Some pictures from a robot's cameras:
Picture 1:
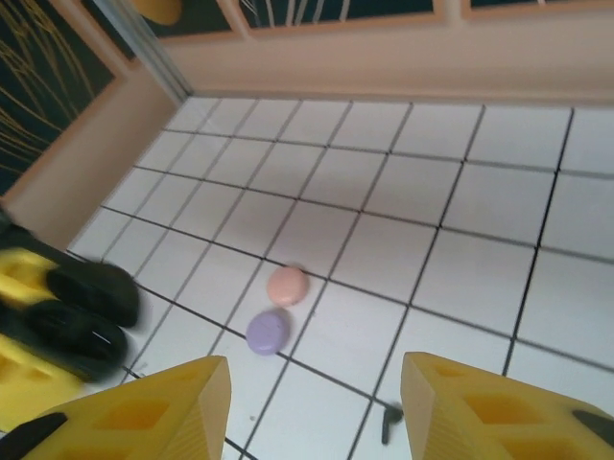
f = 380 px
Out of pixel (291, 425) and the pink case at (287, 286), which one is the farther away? the pink case at (287, 286)
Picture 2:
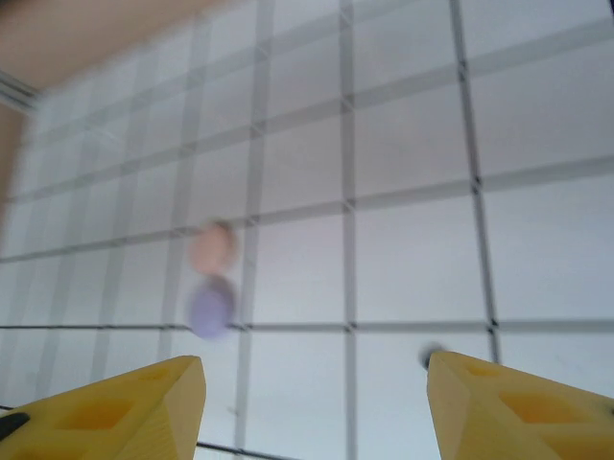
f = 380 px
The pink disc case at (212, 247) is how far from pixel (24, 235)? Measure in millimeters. 402 mm
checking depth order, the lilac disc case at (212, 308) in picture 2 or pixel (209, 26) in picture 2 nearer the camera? the lilac disc case at (212, 308) in picture 2
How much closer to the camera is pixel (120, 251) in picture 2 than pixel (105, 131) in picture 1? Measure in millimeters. 304 mm
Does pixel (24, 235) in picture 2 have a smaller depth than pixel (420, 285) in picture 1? nope
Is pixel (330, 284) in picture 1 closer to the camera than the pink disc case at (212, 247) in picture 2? nope
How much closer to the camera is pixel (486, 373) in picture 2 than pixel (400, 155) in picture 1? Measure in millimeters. 433 mm
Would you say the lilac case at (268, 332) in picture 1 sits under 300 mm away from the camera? nope
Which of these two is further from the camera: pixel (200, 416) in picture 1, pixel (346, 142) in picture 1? pixel (346, 142) in picture 1
